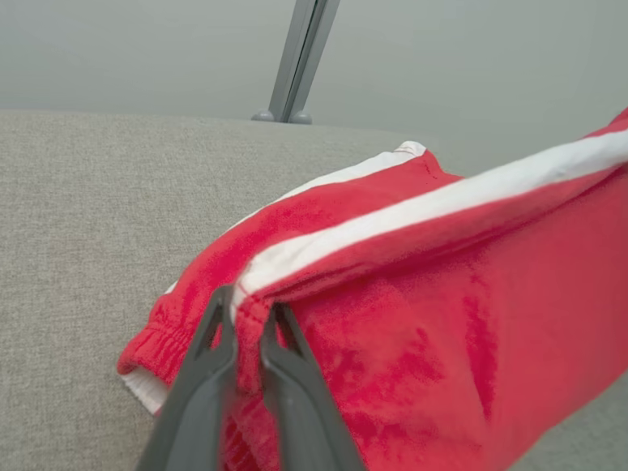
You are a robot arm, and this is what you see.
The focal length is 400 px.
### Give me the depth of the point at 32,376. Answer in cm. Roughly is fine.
13

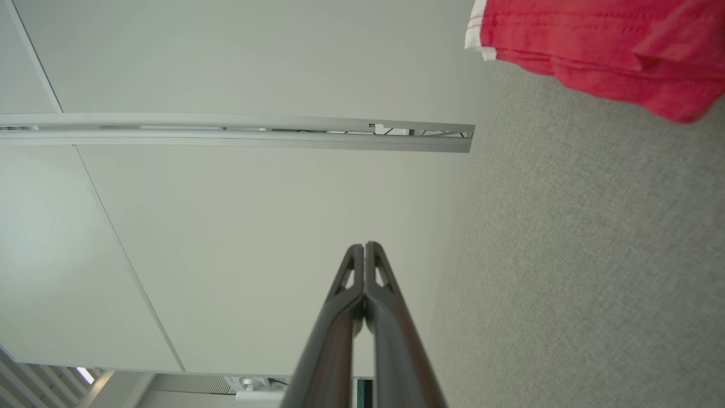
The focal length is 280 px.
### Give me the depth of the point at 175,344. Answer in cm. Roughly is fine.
102

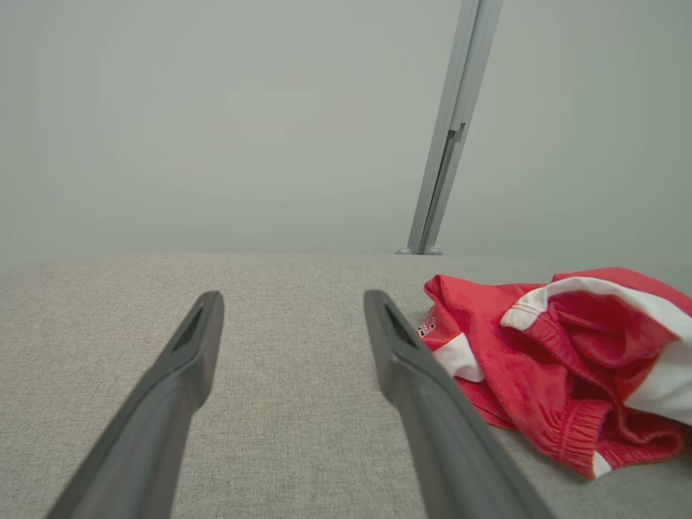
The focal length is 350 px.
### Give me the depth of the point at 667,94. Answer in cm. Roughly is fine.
78

